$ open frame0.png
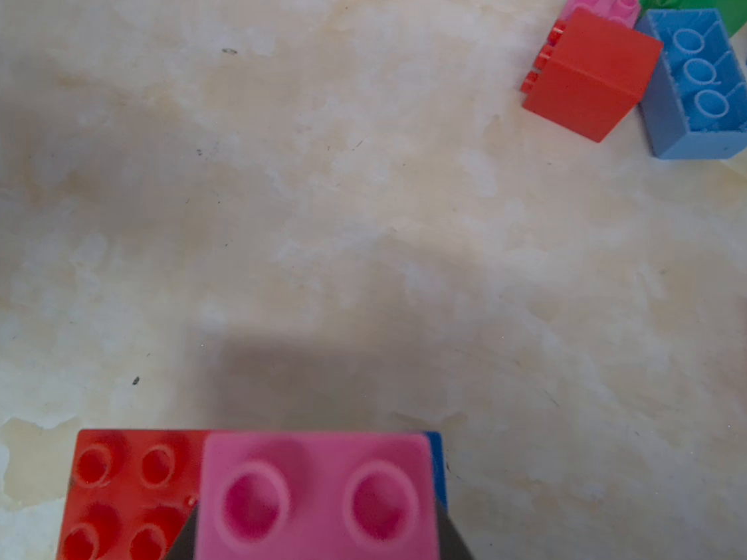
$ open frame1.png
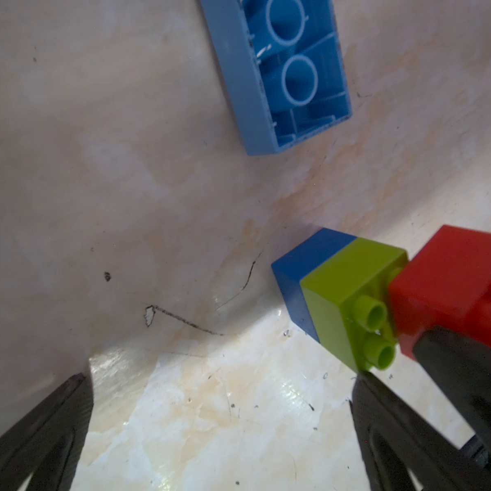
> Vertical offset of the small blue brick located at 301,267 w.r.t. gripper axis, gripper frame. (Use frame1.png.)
up: 2.8 cm
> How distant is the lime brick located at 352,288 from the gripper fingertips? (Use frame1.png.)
5.6 cm
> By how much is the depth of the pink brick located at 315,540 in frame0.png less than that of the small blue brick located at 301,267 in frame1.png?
5.0 cm
